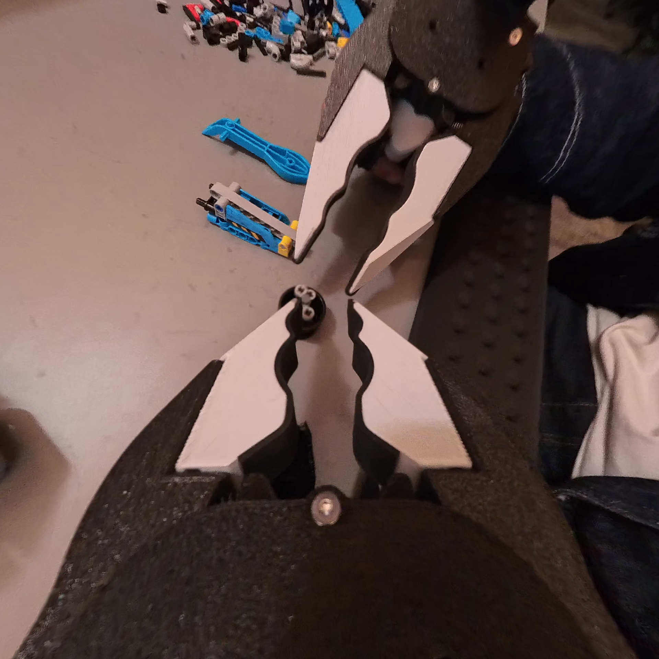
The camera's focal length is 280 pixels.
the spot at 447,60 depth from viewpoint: 5.4 inches
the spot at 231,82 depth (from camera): 10.3 inches
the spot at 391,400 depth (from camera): 3.1 inches
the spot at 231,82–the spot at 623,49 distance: 167.4 inches
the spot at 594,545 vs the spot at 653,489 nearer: the spot at 653,489
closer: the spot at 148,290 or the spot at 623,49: the spot at 148,290
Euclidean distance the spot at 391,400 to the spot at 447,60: 6.7 inches
